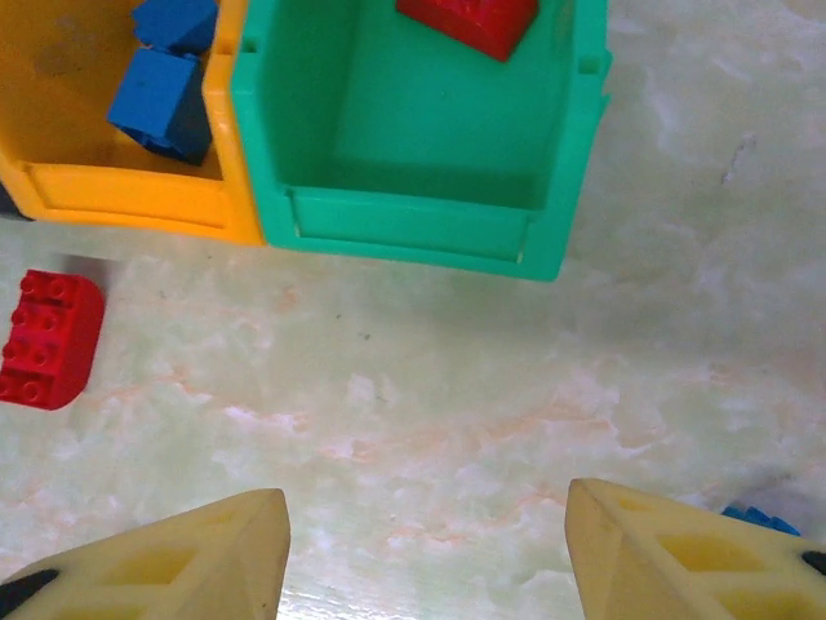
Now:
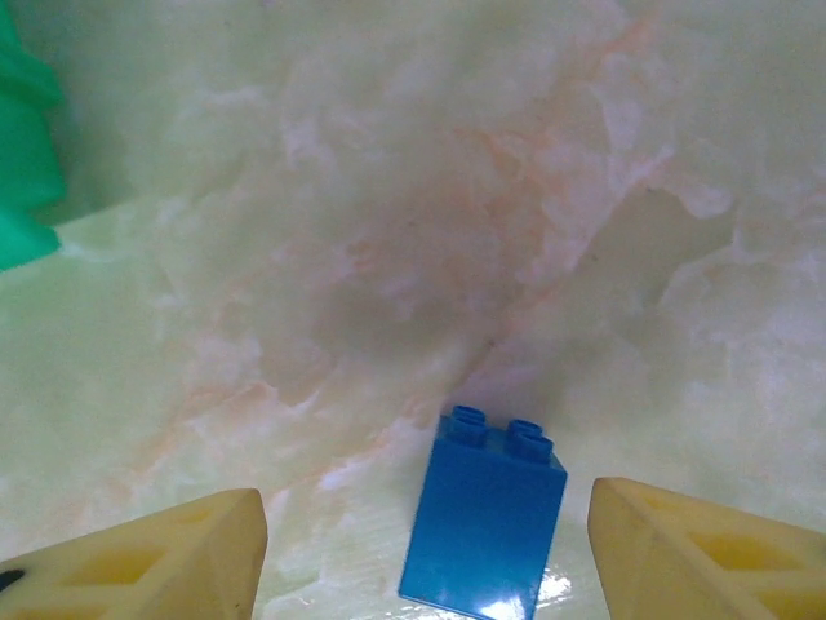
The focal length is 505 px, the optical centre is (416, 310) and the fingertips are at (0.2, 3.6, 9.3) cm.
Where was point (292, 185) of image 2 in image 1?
[689, 303]
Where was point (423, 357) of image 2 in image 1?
[736, 459]
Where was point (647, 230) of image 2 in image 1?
out of view
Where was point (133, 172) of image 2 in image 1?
[581, 242]
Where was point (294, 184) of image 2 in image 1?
[691, 303]
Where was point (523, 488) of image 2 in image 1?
out of view
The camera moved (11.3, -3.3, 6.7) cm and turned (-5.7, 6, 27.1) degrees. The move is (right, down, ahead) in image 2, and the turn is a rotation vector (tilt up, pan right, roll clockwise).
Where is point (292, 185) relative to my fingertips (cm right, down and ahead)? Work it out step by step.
Same point in image 1: (689, 303)
Lens distortion: small
With the camera's turn undone = (689, 303) rotated by (5.7, -6, -27.1) degrees = (587, 147)
Disparity in x = 587 - 292 = 295 px
Pixels from centre = 587 - 416 = 171 px
Depth = (focal length * move right - pixels from centre * move ahead) / disparity = (505 * 11.3 - 171 * 6.7) / 295 = (5706.5 - 1145.7) / 295 = 4560.8 / 295 = 15.5 cm
Right of the camera = (x - centre x) * depth / focal length = (292 - 416) * 15.5 / 505 = -3.8 cm
Down from the camera = (y - centre y) * depth / focal length = (185 - 310) * 15.5 / 505 = -3.8 cm
Offset = (right, down, depth) - fingertips = (-3.8, -3.8, 15.5) - (0.2, 3.6, 9.3) = (-4.0, -7.4, 6.2) cm
Would closing now pinch that exact spot? no
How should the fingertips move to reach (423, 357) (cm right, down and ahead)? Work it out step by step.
Same point in image 1: (736, 459)
Lens distortion: small
With the camera's turn undone = (736, 459) rotated by (5.7, -6, -27.1) degrees = (684, 263)
Disparity in x = 684 - 423 = 261 px
Pixels from centre = 684 - 416 = 268 px
Depth = (focal length * move right - pixels from centre * move ahead) / disparity = (505 * 11.3 - 268 * 6.7) / 261 = (5706.5 - 1795.6) / 261 = 3910.9 / 261 = 15.0 cm
Right of the camera = (x - centre x) * depth / focal length = (423 - 416) * 15.0 / 505 = 0.2 cm
Down from the camera = (y - centre y) * depth / focal length = (357 - 310) * 15.0 / 505 = 1.4 cm
Offset = (right, down, depth) - fingertips = (0.2, 1.4, 15.0) - (0.2, 3.6, 9.3) = (0.0, -2.2, 5.7) cm
Would closing now pinch that exact spot? no
